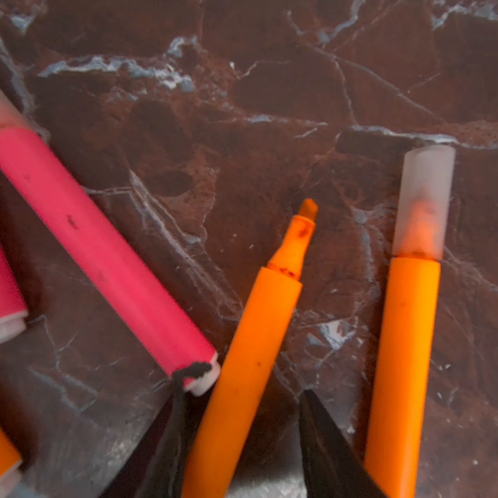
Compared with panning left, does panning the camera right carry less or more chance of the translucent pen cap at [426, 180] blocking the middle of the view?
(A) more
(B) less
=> A
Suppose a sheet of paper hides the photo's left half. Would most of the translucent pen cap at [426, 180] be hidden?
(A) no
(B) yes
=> A
